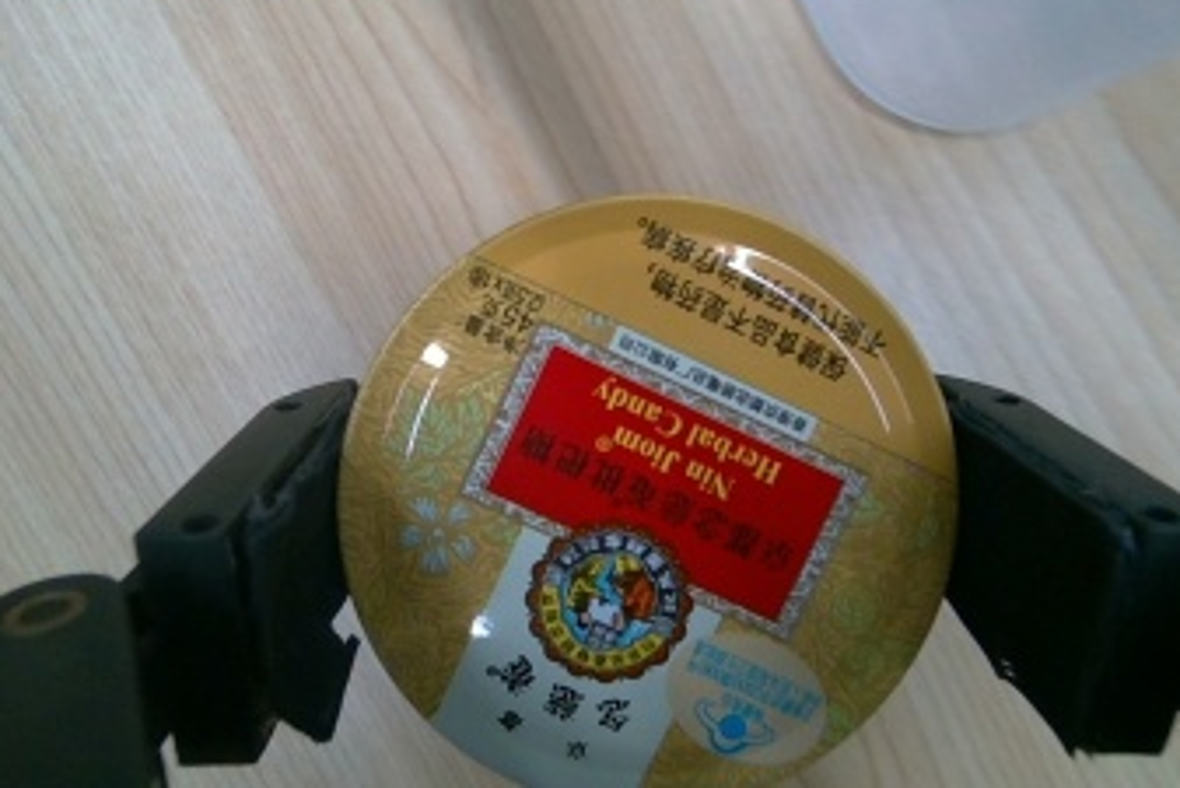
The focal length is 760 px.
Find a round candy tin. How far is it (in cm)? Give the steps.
Location: (649, 464)
Endpoints: (341, 490), (954, 490)
Size in pixels = 954 - 341 = 613 px
Actual size ≈ 6.6 cm
Distance from the camera = focal length · actual size / size in pixels = 760 · 6.6 / 613 = 8.2 cm
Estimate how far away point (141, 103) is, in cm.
12.4
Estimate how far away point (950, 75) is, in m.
0.129
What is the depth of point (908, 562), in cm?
8.2
